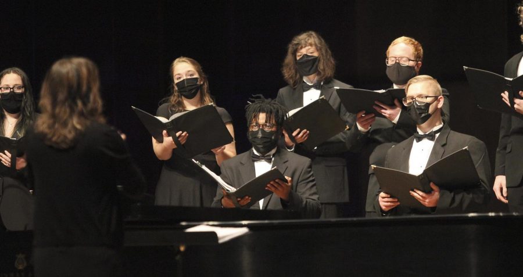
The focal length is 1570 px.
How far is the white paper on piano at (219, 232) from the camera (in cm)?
666.0
